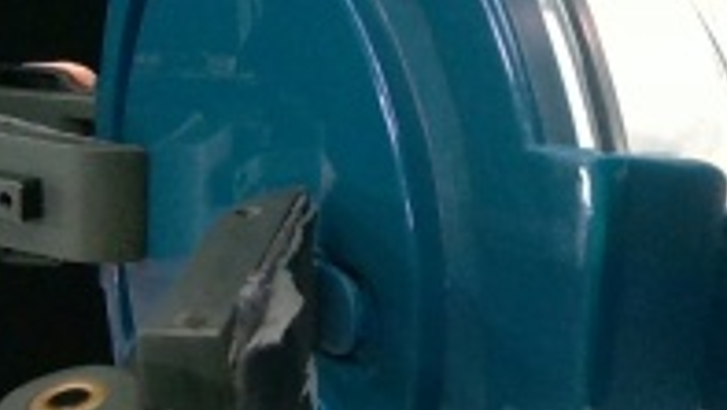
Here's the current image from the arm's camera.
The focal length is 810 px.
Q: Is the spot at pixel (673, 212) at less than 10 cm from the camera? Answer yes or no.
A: yes
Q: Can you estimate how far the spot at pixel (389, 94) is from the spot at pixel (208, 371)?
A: 3.7 cm
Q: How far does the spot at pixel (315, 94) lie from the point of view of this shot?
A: 10.1 cm
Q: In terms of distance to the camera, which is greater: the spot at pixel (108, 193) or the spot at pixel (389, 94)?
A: the spot at pixel (108, 193)
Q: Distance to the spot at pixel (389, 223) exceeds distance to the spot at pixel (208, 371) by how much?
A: 2.2 cm
